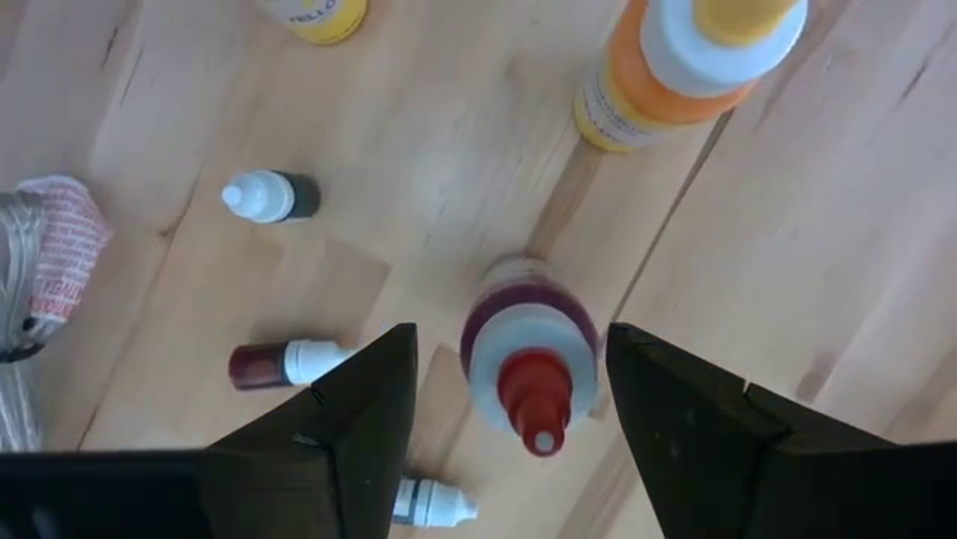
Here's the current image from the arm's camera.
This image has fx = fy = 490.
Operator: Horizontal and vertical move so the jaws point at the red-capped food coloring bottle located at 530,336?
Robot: 0.0 inches right and 0.3 inches up.
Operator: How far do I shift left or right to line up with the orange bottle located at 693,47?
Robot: 1.2 inches right.
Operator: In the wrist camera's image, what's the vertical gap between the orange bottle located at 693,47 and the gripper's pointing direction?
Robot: 2.5 inches up.
